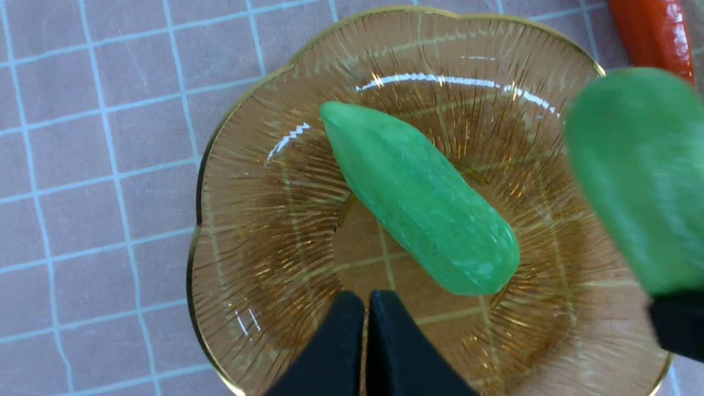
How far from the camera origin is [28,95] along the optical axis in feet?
0.943

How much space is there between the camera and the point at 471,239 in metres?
0.215

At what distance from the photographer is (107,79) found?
28.7 cm

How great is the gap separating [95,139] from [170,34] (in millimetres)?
73

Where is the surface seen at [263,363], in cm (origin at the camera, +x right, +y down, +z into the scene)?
(-4.6, 8.1, 25.2)

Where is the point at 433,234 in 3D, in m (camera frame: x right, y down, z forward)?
(0.034, 0.013, 0.216)

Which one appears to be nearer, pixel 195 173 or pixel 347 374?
pixel 347 374

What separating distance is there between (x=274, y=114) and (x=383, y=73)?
0.058m

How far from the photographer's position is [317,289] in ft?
0.892

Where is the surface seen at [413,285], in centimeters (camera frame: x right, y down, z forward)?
(3.3, 4.5, 27.3)

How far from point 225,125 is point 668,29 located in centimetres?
24.2

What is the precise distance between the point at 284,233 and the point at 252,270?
2.6cm

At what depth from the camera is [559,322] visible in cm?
26.8

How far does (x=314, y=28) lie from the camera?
288 millimetres

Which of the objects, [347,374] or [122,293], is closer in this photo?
[347,374]

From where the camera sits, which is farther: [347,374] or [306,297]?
[306,297]

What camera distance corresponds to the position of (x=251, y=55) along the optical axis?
28.7 cm

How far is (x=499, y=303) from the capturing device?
0.894ft

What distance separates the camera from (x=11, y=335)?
28.0cm

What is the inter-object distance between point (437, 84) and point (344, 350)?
0.631 ft

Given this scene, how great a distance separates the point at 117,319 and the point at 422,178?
190mm
